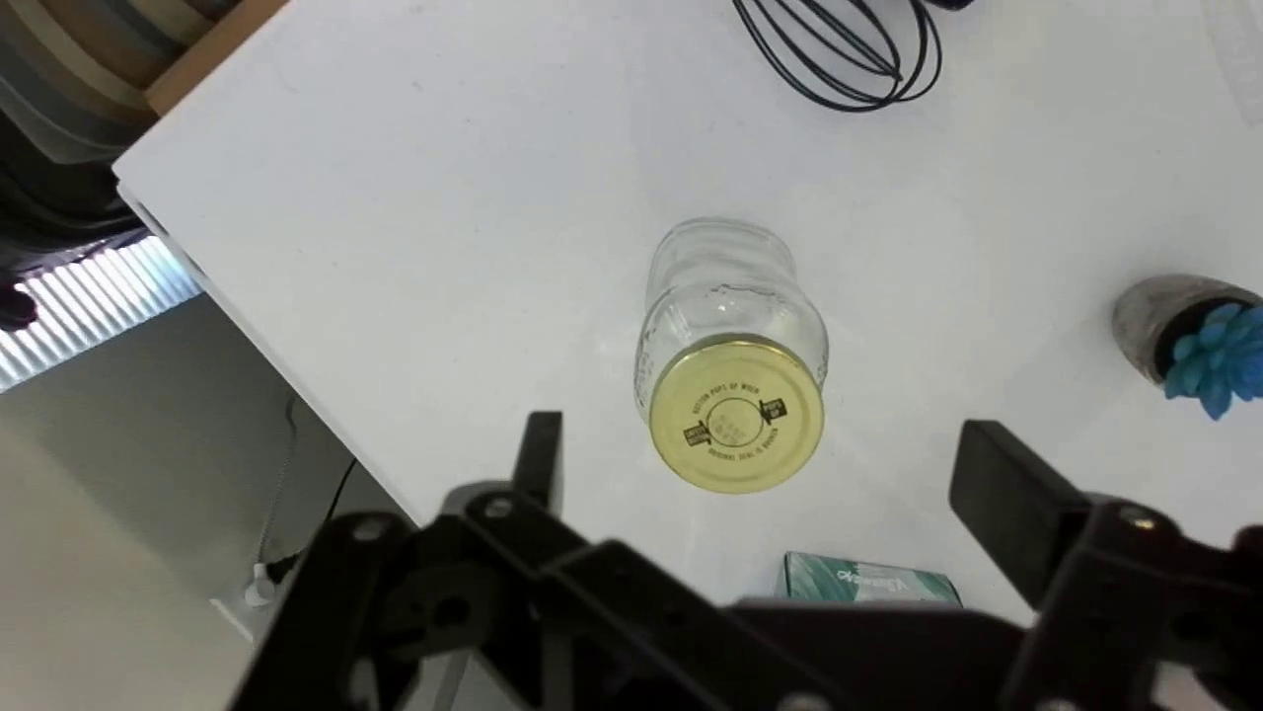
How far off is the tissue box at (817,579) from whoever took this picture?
Roughly 0.487m.

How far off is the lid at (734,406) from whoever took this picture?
Roughly 0.264m.

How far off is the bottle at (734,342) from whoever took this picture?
Roughly 0.263m.

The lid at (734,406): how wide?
Roughly 0.064m.

